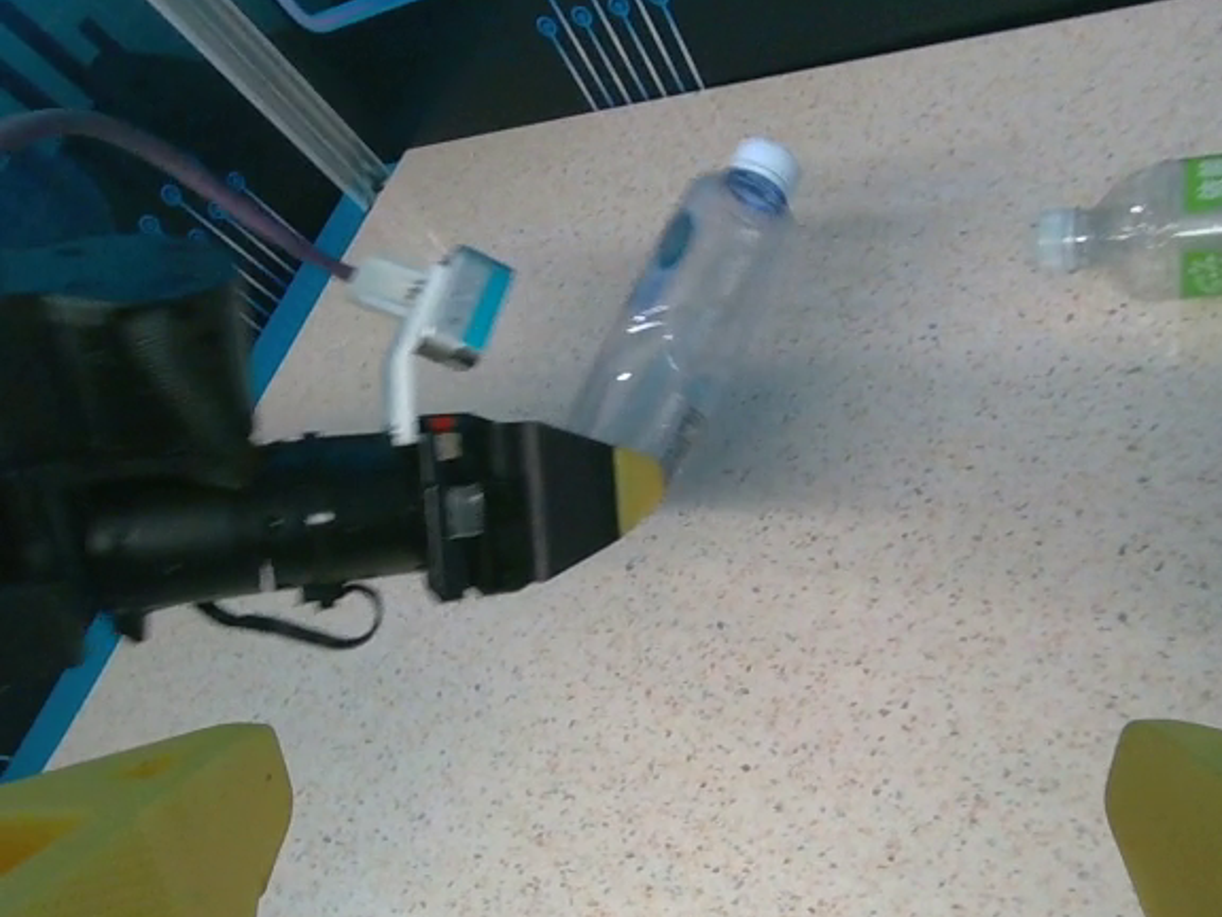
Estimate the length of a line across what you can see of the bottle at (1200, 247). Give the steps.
Real span ≈ 6.3 cm
Edges: (1195, 160), (1203, 296)
Apparent span = sqrt((1203 - 1195)^2 + (296 - 160)^2) = 136 px
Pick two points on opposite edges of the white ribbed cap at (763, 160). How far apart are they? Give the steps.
Real span ≈ 3.1 cm
Edges: (738, 146), (798, 179)
Apparent span = sqrt((798 - 738)^2 + (179 - 146)^2) = 68 px
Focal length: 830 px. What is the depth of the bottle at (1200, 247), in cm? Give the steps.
Distance from the camera = focal length * real span / apparent span = 830 * 6.3 / 136 = 38.4 cm
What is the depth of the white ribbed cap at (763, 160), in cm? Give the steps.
Distance from the camera = focal length * real span / apparent span = 830 * 3.1 / 68 = 37.8 cm
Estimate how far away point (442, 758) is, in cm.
47.1
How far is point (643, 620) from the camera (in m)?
0.459
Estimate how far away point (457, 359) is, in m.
0.315
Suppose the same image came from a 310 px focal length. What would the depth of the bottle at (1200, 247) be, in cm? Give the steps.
Distance from the camera = focal length * real span / apparent span = 310 * 6.3 / 136 = 14.4 cm
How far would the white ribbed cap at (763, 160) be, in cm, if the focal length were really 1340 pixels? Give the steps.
Distance from the camera = focal length * real span / apparent span = 1340 * 3.1 / 68 = 61.1 cm
